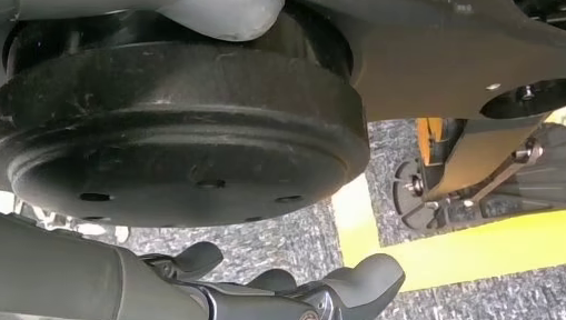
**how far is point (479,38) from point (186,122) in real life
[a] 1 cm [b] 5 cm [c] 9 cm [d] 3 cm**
c

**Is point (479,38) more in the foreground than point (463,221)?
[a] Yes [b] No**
a

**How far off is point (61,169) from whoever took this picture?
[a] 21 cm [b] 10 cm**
b

